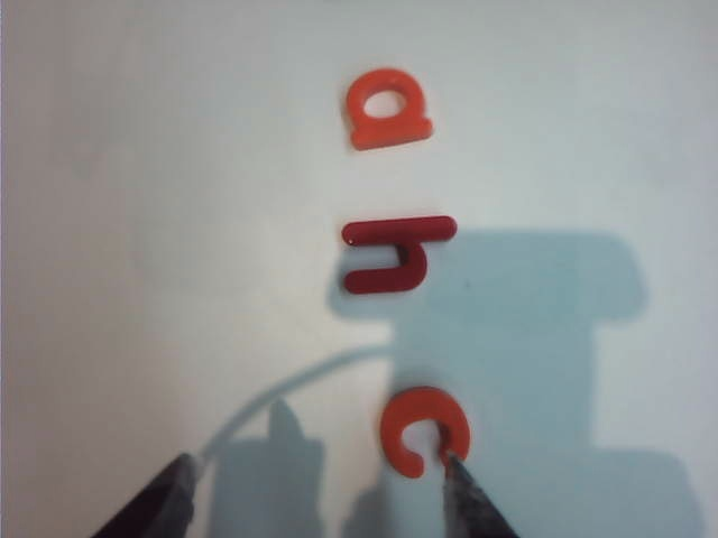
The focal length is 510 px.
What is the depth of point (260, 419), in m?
0.145
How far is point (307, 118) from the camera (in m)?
0.151
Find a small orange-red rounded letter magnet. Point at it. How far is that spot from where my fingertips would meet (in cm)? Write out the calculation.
Where the fingertips would meet: pixel (317, 465), depth ≈ 9.6 cm
Small orange-red rounded letter magnet: pixel (410, 126), depth ≈ 14.4 cm
Ahead = object depth - fingertip depth = 14.4 - 9.6 = 4.8 cm
Right of the fingertips ≈ 2.1 cm
Down from the fingertips ≈ -7.7 cm
Total distance = √(ahead² + right² + down²) = √(4.8² + 2.1² + (-7.7)²) = 9.3 cm
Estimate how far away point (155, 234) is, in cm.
15.3
